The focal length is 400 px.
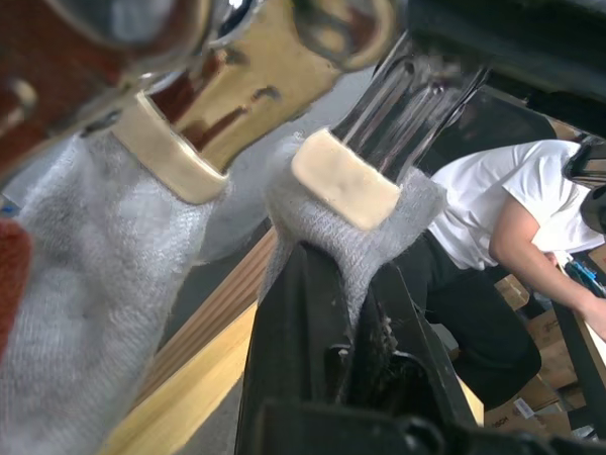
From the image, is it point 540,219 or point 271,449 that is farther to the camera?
point 540,219

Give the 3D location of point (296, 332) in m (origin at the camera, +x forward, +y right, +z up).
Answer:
(0.061, -0.001, -0.016)

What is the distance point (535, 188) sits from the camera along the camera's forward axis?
2.907 ft

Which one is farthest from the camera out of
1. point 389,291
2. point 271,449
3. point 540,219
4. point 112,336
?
point 540,219

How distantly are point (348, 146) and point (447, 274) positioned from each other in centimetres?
94.0

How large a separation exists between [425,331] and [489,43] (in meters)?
0.05

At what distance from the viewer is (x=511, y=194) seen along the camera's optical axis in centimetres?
89.9

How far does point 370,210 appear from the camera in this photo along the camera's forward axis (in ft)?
0.24

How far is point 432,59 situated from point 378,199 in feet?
0.09

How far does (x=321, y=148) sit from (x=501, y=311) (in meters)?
1.00

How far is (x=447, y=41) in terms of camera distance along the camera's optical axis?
66mm

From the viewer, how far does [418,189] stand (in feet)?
0.26

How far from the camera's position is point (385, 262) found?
76 millimetres

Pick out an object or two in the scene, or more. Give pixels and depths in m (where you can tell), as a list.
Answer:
- white shirt (496, 208): 0.913 m
- metal clip (240, 74)
- light grey sock (365, 240): 0.073 m

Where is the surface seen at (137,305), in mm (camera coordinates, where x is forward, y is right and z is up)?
(99, -41, -20)

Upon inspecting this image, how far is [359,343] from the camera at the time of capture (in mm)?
68

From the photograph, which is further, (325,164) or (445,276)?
(445,276)

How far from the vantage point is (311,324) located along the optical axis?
0.202 ft
